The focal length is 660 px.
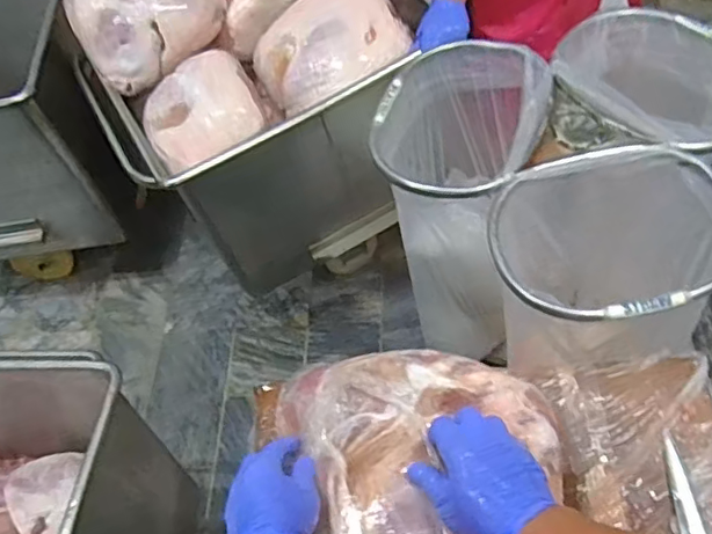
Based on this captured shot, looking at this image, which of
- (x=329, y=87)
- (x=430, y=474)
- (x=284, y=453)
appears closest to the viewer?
(x=430, y=474)

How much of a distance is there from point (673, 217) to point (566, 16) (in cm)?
76.6

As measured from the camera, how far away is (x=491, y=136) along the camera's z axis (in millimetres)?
1291

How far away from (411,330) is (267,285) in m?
0.417

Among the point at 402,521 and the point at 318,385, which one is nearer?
the point at 402,521

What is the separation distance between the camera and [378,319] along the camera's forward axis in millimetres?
1772

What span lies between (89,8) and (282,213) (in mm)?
649

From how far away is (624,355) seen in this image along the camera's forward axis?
0.971 meters

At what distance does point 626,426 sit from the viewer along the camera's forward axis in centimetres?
77.7

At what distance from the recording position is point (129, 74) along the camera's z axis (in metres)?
1.402

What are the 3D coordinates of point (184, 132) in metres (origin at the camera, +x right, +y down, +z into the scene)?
(-0.315, -0.247, 1.304)

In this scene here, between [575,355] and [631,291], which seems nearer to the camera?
[575,355]

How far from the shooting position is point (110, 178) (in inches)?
71.94

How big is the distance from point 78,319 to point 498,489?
1597 millimetres

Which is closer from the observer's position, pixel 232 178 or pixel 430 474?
pixel 430 474

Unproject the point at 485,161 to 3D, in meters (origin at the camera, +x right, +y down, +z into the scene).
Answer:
(0.268, -0.210, 1.354)

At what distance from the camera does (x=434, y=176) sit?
1.387m

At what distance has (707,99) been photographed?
1.158 metres

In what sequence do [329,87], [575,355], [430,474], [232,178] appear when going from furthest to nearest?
[232,178], [329,87], [575,355], [430,474]

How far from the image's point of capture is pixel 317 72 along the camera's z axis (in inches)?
52.93

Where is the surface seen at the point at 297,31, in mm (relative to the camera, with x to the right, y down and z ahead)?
(-106, -448, 1342)

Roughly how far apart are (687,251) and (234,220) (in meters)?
1.113

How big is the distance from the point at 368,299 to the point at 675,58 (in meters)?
0.950
